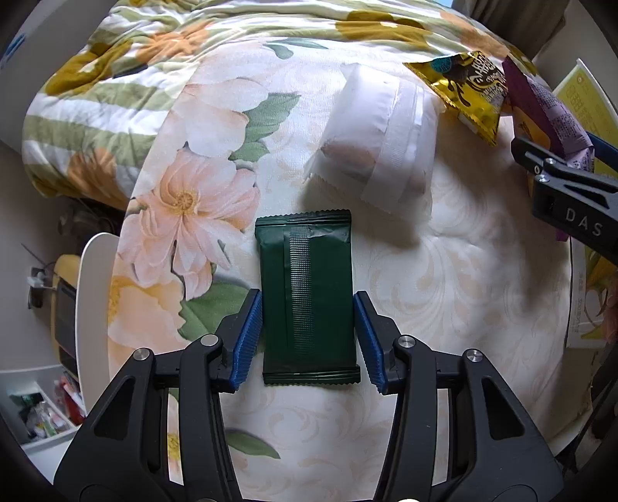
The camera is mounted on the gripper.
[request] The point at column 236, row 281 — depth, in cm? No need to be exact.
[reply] roughly 13 cm
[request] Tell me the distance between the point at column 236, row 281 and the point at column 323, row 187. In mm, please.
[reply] roughly 74 mm
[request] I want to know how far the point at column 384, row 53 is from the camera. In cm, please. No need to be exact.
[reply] roughly 18 cm
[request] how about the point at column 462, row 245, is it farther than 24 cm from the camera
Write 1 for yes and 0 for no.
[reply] 0
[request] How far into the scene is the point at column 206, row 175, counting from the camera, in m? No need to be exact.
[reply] roughly 0.14 m
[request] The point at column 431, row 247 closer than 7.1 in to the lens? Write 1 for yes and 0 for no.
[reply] 1
